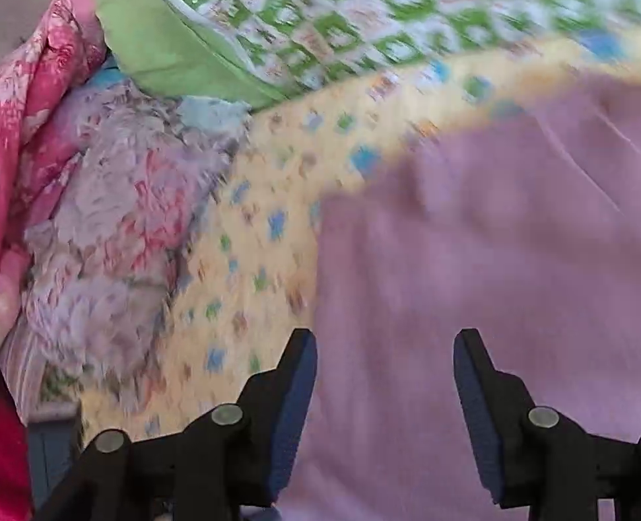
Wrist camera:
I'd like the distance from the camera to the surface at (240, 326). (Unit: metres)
0.377 m
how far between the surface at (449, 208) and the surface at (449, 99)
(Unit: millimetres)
108 mm
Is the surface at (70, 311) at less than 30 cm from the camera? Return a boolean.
False
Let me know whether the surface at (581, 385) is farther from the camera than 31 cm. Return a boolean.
False
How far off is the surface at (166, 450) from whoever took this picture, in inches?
3.0 in
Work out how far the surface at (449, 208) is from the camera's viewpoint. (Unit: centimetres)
22.1 cm
